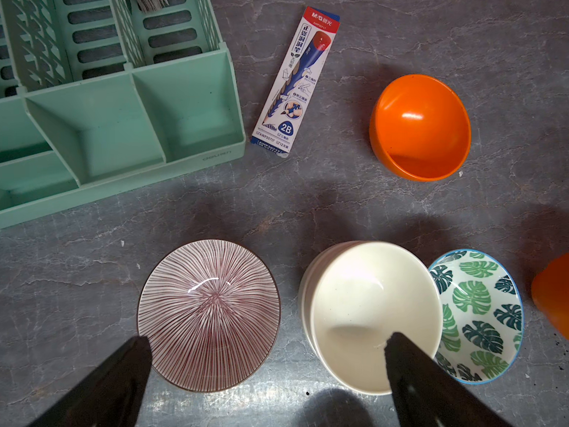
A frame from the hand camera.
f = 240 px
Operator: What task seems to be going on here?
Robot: The gripper seems to be sorting or stacking bowls.
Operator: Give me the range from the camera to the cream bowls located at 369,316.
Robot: Maybe 24.7 cm.
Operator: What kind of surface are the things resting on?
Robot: They are on a dark grey surface with a marbled, stone-like pattern.
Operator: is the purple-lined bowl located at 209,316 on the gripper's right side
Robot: no
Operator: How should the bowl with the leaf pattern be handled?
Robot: Grip it gently by the rim and keep it level, taking care not to knock the things next to it.
